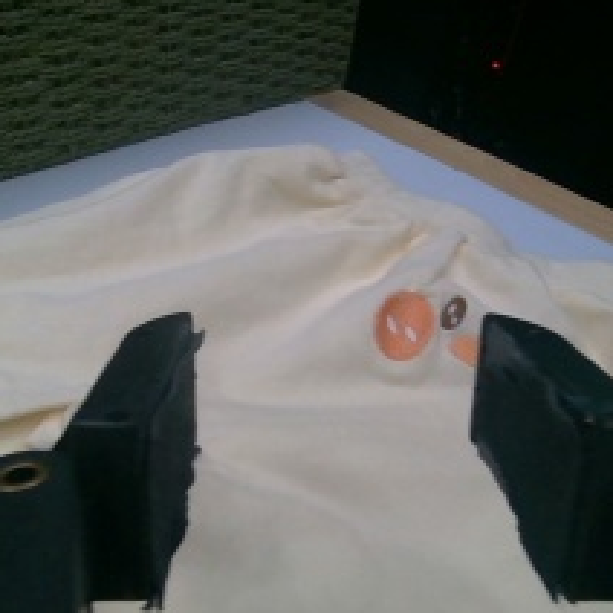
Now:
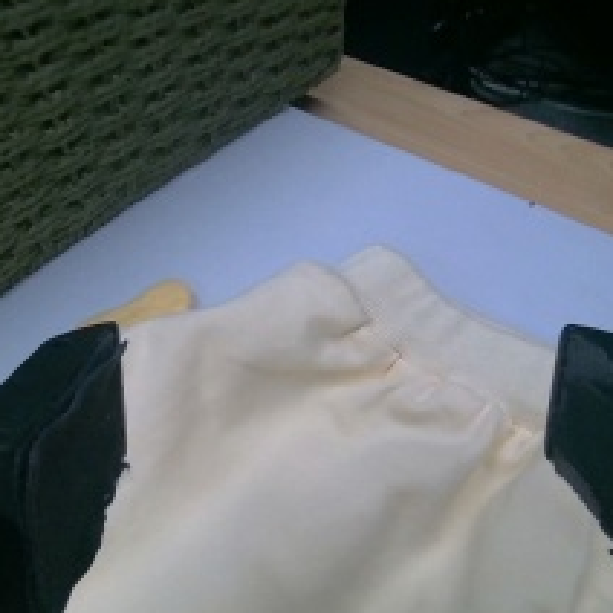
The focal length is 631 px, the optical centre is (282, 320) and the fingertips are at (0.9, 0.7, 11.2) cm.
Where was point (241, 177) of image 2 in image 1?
[269, 127]
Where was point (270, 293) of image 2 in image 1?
[290, 148]
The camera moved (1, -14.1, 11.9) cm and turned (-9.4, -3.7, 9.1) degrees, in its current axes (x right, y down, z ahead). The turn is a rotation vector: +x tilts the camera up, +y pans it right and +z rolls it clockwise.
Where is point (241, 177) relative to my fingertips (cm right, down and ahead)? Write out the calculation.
Match in image 1: (269, 127)
Lens distortion: small
Corrected for the turn = (269, 127) rotated by (9.4, 3.7, -9.1) degrees = (269, 9)
Disparity in y = 9 − 177 = -168 px
Pixels from centre = 9 − 320 = -311 px
Depth = (focal length × move down − pixels from centre × move ahead) / disparity = (631 × (-14.1) − (-311) × 11.9) / (-168) = (-8897.1 − (-3700.9)) / (-168) = -5196.2 / (-168) = 30.9 cm
Right of the camera = (x − centre x) × depth / focal length = (241 − 282) × 30.9 / 631 = -2.0 cm
Down from the camera = (y − centre y) × depth / focal length = (177 − 320) × 30.9 / 631 = -7.0 cm
From the fingertips = (right, down, depth) − fingertips = (-2.0, -7.0, 30.9) − (0.9, 0.7, 11.2) = (-2.9, -7.7, 19.7) cm
Would the fingertips close on that exact spot? no
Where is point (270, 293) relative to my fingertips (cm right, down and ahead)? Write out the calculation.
Match in image 1: (290, 148)
Lens distortion: small
Corrected for the turn = (290, 148) rotated by (9.4, 3.7, -9.1) degrees = (295, 28)
Disparity in y = 28 − 293 = -265 px
Pixels from centre = 28 − 320 = -292 px
Depth = (focal length × move down − pixels from centre × move ahead) / disparity = (631 × (-14.1) − (-292) × 11.9) / (-265) = (-8897.1 − (-3474.8)) / (-265) = -5422.3 / (-265) = 20.5 cm
Right of the camera = (x − centre x) × depth / focal length = (270 − 282) × 20.5 / 631 = -0.4 cm
Down from the camera = (y − centre y) × depth / focal length = (293 − 320) × 20.5 / 631 = -0.9 cm
From the fingertips = (right, down, depth) − fingertips = (-0.4, -0.9, 20.5) − (0.9, 0.7, 11.2) = (-1.3, -1.6, 9.3) cm
Would the fingertips close on that exact spot? no
